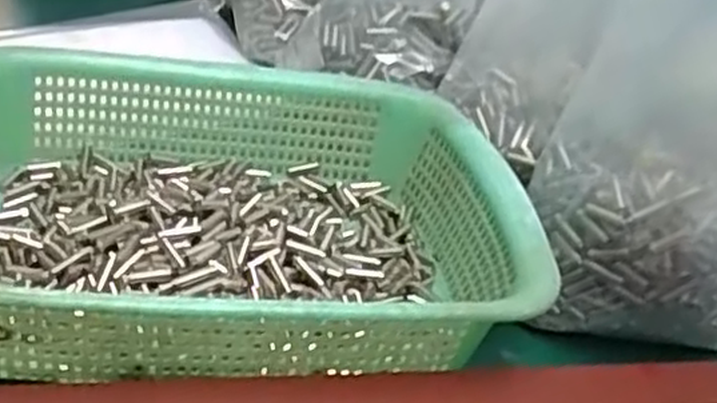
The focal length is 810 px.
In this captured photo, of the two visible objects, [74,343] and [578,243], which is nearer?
[74,343]

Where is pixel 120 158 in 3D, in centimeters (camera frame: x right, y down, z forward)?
(-14.7, -2.7, 49.5)

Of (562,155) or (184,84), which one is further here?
(184,84)

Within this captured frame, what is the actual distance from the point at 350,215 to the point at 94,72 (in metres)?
0.174

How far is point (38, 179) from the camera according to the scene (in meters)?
0.463

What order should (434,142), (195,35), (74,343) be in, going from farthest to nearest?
(195,35) > (434,142) > (74,343)

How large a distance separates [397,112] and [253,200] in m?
0.117

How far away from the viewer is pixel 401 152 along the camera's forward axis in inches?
20.49

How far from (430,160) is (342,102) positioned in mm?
66

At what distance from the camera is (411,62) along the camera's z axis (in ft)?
1.830

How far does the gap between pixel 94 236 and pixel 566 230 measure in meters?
0.238

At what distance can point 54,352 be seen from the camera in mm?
329

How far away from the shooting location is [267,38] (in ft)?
2.185

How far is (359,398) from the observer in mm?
337

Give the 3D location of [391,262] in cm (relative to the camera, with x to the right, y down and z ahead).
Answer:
(1.8, 3.4, 45.8)

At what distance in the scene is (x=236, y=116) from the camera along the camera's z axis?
501 mm

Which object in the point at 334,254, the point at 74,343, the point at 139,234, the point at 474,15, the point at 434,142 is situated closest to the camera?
the point at 74,343

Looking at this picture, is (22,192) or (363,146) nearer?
(22,192)

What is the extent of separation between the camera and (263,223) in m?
0.437

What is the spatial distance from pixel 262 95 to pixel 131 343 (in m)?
0.210

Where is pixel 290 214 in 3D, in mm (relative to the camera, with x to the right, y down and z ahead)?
(-38, 7, 450)

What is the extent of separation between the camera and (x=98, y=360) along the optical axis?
336mm

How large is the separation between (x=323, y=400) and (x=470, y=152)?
0.188 m
